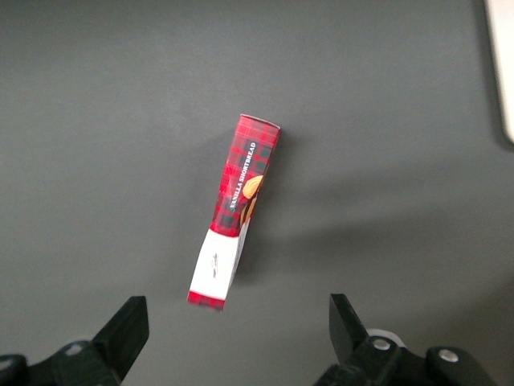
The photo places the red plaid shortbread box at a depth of 0.299 metres.
